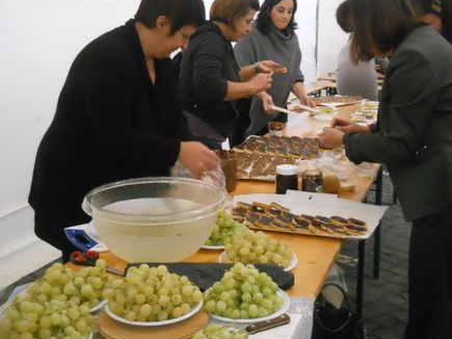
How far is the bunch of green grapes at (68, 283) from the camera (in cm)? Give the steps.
Opposite edges: (26, 289), (104, 299)
Real span ≈ 17.6 cm
Span in pixels = √((104 − 26)² + (299 − 289)²) = 79 px
Focal length ≈ 570 px
Distance = focal length × real span ÷ span in pixels = 570 × 17.6 ÷ 79 = 127.0 cm
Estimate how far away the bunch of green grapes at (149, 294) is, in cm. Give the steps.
Opposite edges: (107, 298), (203, 301)
Real span ≈ 20.4 cm
Span in pixels = √((203 − 107)² + (301 − 298)²) = 96 px
Distance = focal length × real span ÷ span in pixels = 570 × 20.4 ÷ 96 = 121.1 cm
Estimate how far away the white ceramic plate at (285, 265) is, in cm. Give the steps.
Opposite edges: (218, 260), (298, 262)
Real span ≈ 22.7 cm
Span in pixels = √((298 − 218)² + (262 − 260)²) = 80 px
Distance = focal length × real span ÷ span in pixels = 570 × 22.7 ÷ 80 = 161.7 cm
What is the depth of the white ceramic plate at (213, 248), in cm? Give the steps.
Opposite edges: (200, 247), (224, 248)
Real span ≈ 7.0 cm
Span in pixels = √((224 − 200)² + (248 − 247)²) = 24 px
Distance = focal length × real span ÷ span in pixels = 570 × 7.0 ÷ 24 = 166.2 cm
